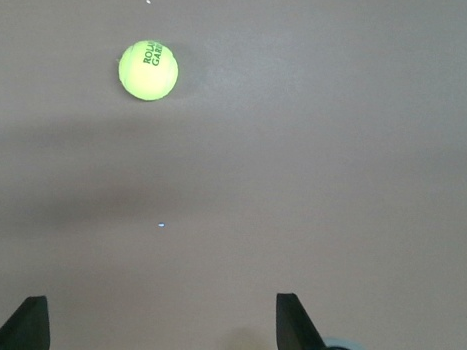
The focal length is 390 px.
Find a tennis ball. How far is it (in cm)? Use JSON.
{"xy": [147, 65], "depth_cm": 42.3}
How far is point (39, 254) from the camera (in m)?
0.512
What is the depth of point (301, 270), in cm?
53.2
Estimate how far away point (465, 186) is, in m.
0.523
